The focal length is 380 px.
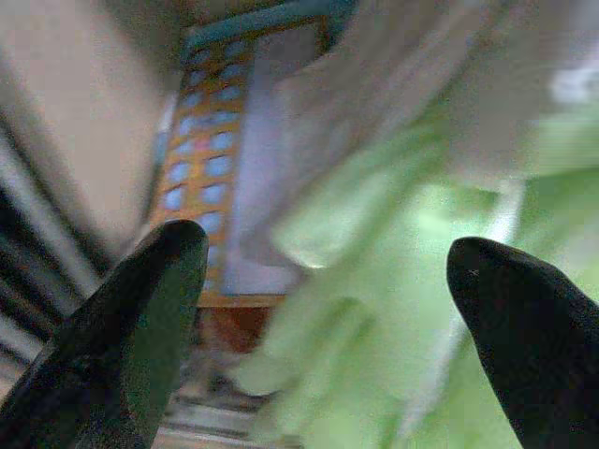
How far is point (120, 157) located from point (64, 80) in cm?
10.7

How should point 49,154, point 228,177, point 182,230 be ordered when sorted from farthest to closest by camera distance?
1. point 228,177
2. point 49,154
3. point 182,230

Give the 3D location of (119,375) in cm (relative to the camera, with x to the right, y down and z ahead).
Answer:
(-2.8, 2.3, 5.8)

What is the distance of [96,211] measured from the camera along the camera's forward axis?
0.37m

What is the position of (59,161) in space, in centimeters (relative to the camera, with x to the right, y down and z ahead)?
(-20.1, -5.2, 31.3)

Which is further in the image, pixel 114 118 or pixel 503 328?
pixel 114 118

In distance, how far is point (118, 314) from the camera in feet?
0.20

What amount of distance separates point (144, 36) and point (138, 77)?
0.04 metres

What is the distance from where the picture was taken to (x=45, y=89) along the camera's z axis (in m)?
0.28

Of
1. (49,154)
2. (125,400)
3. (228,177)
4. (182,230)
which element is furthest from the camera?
(228,177)

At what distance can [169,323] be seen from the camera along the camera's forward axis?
7.6 cm

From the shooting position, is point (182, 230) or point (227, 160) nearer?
point (182, 230)

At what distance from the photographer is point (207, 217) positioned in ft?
1.30

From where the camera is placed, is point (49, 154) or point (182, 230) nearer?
point (182, 230)

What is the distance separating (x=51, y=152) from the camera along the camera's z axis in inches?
11.94

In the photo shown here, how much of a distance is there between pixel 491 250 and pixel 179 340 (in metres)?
0.07

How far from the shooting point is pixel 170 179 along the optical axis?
430mm

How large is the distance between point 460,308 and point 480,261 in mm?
16

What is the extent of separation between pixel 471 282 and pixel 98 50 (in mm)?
368

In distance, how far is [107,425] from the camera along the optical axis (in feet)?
0.19

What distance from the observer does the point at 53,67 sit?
0.28 metres

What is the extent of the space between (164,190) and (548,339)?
416 mm

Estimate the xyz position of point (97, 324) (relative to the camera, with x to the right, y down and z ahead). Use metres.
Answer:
(-0.032, 0.016, 0.060)
